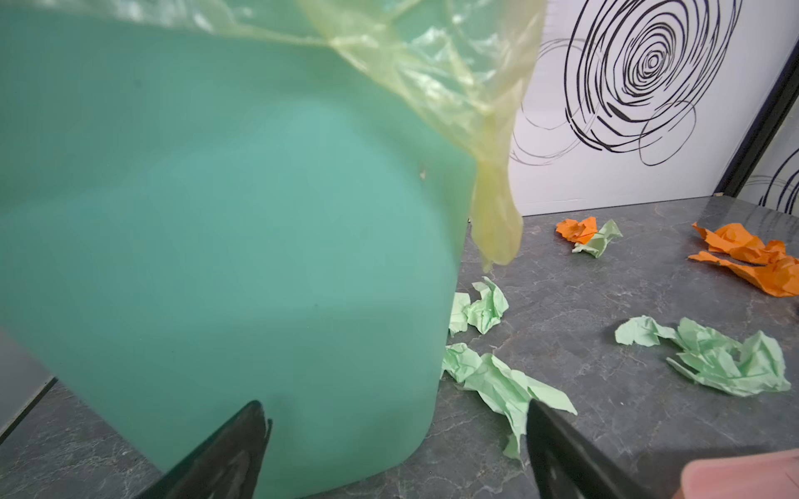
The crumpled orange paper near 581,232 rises 1.3 in from the floor.
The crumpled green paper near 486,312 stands 1.0 in high.
